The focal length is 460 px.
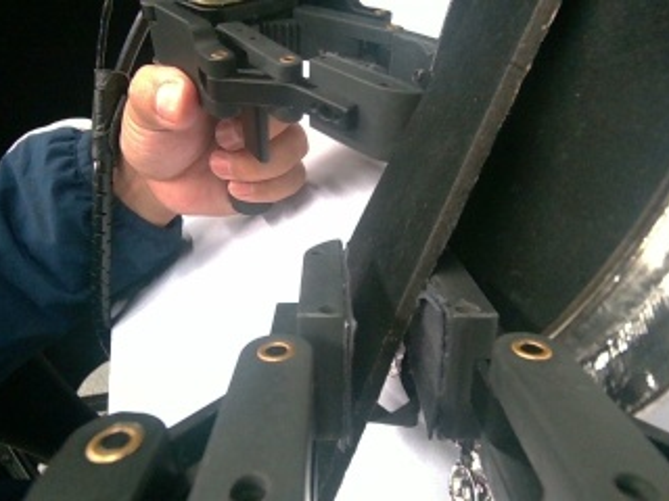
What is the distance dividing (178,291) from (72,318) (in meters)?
0.086

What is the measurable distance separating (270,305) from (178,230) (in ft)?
0.393

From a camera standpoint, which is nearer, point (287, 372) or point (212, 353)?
point (287, 372)

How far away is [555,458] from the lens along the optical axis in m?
0.051

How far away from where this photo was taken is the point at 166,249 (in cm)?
30.0

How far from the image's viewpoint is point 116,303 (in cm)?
30.5

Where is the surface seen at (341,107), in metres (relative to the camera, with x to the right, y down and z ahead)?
(0.002, -0.045, 0.143)

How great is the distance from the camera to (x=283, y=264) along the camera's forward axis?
0.764ft

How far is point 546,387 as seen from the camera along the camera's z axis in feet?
0.198

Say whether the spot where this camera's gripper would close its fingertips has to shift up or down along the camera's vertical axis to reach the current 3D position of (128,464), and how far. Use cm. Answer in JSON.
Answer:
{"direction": "down", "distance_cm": 1.8}

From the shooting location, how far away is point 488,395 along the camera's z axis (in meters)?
0.070

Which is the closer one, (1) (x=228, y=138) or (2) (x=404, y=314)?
(2) (x=404, y=314)

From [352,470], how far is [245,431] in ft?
0.326

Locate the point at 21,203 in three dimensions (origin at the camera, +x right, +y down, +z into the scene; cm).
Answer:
(-18.7, -2.8, 27.0)

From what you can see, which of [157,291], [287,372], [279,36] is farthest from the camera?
[157,291]

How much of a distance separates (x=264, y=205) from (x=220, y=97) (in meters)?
0.109

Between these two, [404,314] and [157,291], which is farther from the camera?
[157,291]

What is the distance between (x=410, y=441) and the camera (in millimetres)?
137

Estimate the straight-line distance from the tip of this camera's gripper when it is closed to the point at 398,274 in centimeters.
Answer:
2.7

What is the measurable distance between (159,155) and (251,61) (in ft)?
0.275

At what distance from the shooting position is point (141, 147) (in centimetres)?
21.2

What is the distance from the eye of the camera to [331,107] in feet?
0.477

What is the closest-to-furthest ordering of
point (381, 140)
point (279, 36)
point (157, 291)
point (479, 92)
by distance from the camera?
point (479, 92) → point (381, 140) → point (279, 36) → point (157, 291)

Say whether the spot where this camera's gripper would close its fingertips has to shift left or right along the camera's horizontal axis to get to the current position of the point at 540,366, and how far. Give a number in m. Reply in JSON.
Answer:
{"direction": "right", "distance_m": 0.020}

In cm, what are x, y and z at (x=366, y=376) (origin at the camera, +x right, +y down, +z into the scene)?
(0.6, 2.4, 8.5)

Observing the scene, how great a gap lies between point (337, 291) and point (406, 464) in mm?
77

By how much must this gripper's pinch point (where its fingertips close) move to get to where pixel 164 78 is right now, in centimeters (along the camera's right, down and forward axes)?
(-7.7, -7.5, 6.7)
